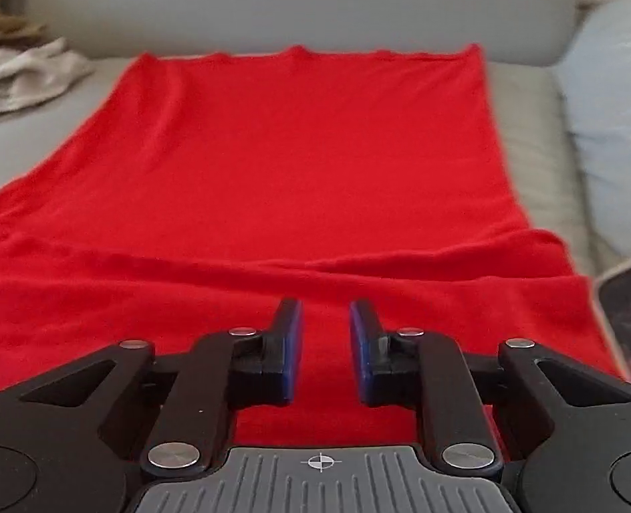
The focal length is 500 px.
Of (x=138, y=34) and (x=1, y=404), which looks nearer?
(x=1, y=404)

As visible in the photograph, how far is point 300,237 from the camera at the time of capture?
10.94 inches

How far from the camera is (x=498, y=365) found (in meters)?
0.09

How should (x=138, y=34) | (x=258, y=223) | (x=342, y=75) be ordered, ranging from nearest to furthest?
1. (x=258, y=223)
2. (x=342, y=75)
3. (x=138, y=34)

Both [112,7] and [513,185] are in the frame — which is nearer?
[513,185]

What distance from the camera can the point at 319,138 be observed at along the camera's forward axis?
37.6 centimetres

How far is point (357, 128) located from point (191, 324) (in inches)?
9.09

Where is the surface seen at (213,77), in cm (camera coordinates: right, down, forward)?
(-10.7, -18.3, 48.4)

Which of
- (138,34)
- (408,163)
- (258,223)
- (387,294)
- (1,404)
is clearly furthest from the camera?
(138,34)

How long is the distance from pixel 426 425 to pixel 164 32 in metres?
0.69

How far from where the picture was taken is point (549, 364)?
0.08 m

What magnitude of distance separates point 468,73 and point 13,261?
16.40 inches

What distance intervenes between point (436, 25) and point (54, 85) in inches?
17.95

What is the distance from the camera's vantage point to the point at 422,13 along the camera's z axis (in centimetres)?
51.8

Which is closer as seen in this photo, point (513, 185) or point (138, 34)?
point (513, 185)

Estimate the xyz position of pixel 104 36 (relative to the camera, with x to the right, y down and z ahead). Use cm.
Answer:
(-32.4, -32.5, 65.5)

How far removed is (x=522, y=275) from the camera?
8.22 inches

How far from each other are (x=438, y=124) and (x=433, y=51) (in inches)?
7.88

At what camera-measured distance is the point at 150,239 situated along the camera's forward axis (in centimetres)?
28.3

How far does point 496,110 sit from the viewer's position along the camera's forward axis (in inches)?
16.03

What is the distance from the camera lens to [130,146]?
0.39 metres

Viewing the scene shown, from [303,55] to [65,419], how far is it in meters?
0.49

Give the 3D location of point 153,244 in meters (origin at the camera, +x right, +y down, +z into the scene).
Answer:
(-0.094, -0.006, 0.280)
